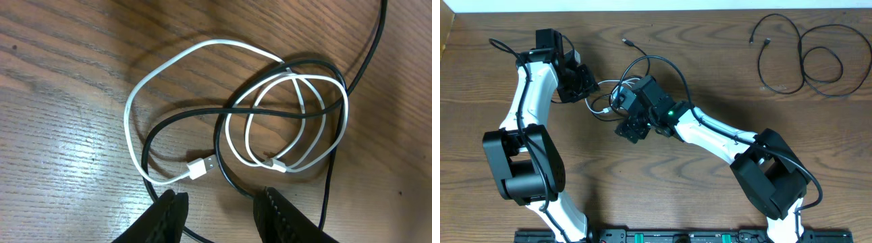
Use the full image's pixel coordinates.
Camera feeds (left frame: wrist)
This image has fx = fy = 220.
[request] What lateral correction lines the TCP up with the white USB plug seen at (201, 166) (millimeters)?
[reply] Left: 12mm
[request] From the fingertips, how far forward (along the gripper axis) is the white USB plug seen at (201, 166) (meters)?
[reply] Roughly 0.075m
